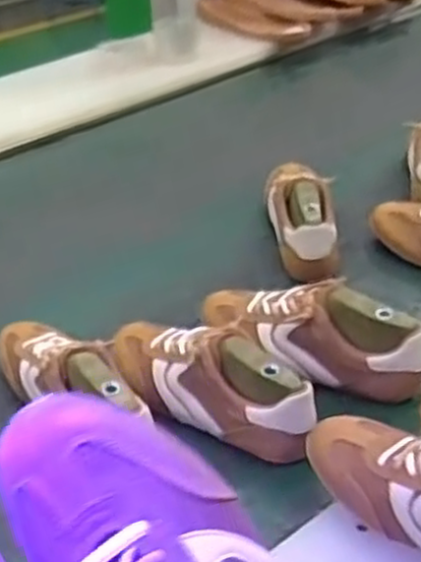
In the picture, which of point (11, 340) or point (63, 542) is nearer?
point (63, 542)

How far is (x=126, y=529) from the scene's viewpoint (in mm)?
282

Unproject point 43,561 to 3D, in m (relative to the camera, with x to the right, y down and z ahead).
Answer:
(-0.067, 0.113, 0.286)

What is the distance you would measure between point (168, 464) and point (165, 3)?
1839 mm

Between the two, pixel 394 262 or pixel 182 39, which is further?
pixel 182 39

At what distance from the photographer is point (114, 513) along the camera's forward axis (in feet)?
0.936

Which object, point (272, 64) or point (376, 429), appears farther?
point (272, 64)

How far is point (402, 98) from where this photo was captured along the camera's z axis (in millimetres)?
1669

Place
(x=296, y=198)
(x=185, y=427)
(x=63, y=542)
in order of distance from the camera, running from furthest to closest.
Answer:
(x=296, y=198), (x=185, y=427), (x=63, y=542)

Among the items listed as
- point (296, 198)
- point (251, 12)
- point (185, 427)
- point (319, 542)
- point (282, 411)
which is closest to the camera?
point (319, 542)

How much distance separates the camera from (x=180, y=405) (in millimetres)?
726

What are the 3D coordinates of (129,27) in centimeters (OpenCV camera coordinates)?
(-23.2, -69.9, 219.8)

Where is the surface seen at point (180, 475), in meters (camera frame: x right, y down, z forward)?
(-0.012, 0.081, 0.304)

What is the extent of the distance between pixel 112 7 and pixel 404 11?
2.524 feet

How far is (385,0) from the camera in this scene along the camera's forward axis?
1813 millimetres

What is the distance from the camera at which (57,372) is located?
2.224 ft

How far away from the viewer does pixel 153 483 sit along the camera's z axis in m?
0.295

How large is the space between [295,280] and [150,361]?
27.1 cm

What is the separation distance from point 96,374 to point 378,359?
0.882ft

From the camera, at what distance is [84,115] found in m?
1.330

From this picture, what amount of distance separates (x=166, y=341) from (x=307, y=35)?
109.8 cm

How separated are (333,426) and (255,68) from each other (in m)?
1.121

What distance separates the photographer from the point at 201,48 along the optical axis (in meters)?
1.540
